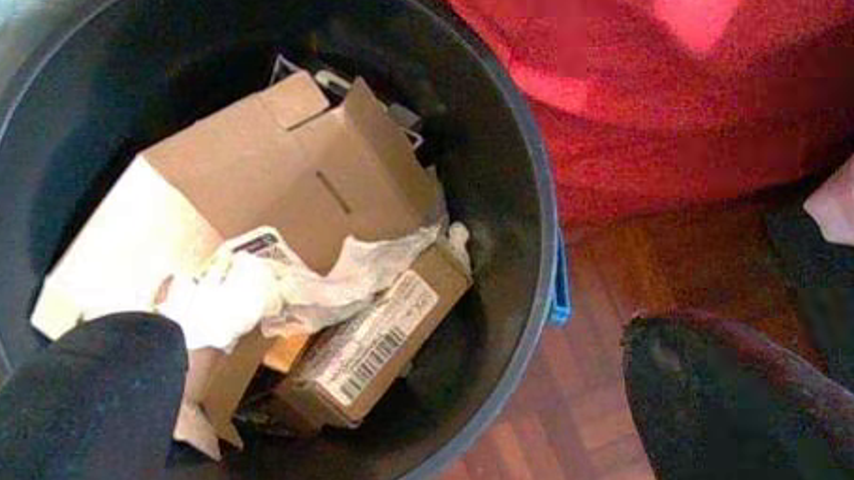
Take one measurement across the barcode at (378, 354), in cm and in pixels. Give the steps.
Physical size ≈ 5.5 cm
Edges: (344, 395), (399, 330)
Apparent size = √((399 − 344)² + (395 − 330)²) = 85 px
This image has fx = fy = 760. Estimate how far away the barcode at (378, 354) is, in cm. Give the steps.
Depth = focal length × physical size ÷ apparent size = 760 × 5.5 ÷ 85 = 49.2 cm
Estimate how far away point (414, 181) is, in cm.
48.7
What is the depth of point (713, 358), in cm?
8.2
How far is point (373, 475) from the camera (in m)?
0.393
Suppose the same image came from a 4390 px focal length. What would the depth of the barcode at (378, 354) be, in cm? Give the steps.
Depth = focal length × physical size ÷ apparent size = 4390 × 5.5 ÷ 85 = 284.1 cm
